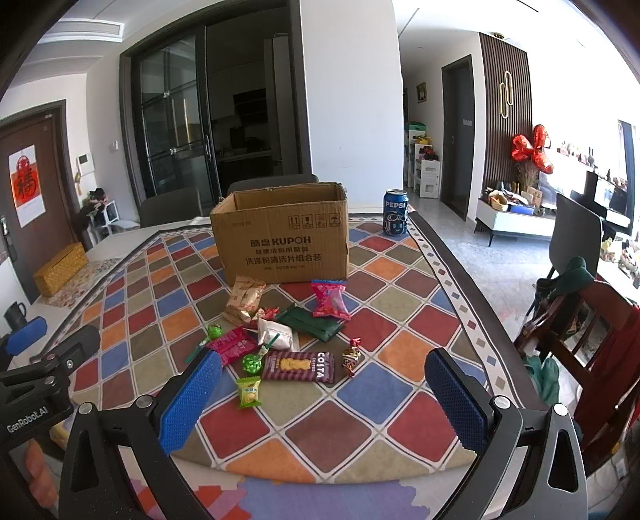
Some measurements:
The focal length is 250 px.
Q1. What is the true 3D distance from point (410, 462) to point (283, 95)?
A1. 1873 millimeters

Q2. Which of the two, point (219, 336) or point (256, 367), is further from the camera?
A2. Point (219, 336)

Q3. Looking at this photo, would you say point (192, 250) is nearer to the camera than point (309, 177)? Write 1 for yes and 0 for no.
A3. 1

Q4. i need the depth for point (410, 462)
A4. 176 millimeters

